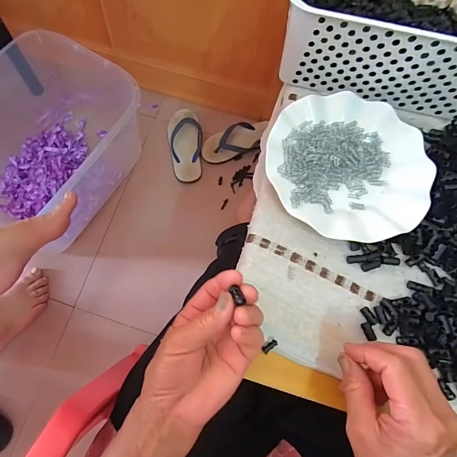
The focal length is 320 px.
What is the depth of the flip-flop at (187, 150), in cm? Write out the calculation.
Edges: (180, 109), (193, 182)
True size ≈ 21.7 cm
Size in pixels = √((193 - 180)² + (182 - 109)²) = 74 px
Depth = focal length × true size / size in pixels = 320 × 21.7 / 74 = 93.8 cm
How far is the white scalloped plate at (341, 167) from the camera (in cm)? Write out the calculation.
Edges: (265, 167), (436, 167)
True size ≈ 19.8 cm
Size in pixels = 436 - 265 = 171 px
Depth = focal length × true size / size in pixels = 320 × 19.8 / 171 = 37.1 cm
